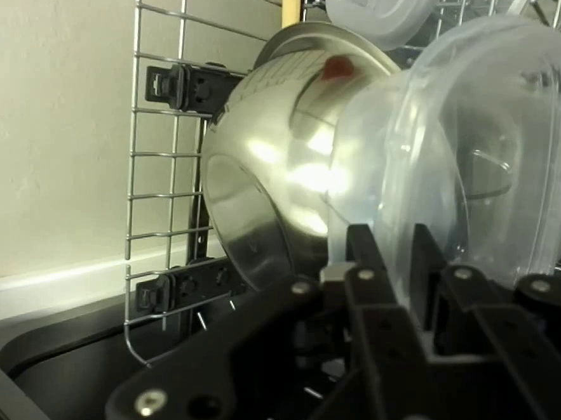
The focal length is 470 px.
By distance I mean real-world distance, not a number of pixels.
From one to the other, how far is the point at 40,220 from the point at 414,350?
0.51m

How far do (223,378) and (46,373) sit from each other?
1.303 ft

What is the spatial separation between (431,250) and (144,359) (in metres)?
0.39

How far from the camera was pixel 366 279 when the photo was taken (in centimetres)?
12.5

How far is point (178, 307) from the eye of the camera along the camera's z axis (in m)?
0.50

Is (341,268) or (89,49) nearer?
(341,268)

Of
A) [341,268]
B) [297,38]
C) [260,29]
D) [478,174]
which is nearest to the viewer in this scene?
[341,268]

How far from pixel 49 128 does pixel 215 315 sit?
267mm

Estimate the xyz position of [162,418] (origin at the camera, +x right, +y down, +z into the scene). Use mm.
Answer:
(-20, 36, 81)

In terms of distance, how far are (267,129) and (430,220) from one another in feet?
0.62

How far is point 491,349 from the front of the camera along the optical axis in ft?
0.29

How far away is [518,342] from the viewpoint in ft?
0.29

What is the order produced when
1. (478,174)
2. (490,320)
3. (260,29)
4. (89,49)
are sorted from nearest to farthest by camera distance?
(490,320), (478,174), (89,49), (260,29)

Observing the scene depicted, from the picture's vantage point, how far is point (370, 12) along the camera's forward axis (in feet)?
1.14

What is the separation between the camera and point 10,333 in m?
0.42

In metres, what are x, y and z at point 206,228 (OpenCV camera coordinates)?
(-0.078, 0.020, 0.498)

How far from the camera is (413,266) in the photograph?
0.497 ft

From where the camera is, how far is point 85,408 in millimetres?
387

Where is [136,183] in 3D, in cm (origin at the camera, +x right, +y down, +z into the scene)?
(-16.3, -3.0, 54.2)

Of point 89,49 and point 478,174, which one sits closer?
point 478,174

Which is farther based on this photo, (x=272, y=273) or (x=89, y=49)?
(x=89, y=49)

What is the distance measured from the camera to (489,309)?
0.10m

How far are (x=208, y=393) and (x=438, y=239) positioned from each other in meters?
0.12
